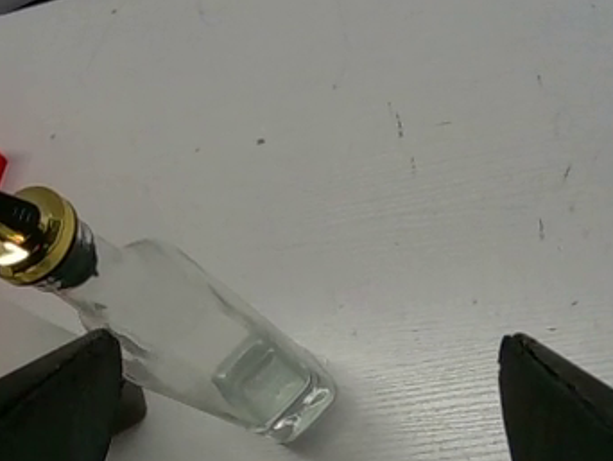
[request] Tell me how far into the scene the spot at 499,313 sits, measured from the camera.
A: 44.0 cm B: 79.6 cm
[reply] A
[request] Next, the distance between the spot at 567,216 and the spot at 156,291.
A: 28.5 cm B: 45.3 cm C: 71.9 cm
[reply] A
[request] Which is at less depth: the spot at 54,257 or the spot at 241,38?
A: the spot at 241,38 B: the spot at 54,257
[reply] B
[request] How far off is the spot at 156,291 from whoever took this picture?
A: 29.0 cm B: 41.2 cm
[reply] A
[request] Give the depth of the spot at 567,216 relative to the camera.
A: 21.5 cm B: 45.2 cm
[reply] B
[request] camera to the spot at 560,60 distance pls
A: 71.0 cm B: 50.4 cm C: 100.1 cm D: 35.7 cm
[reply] B
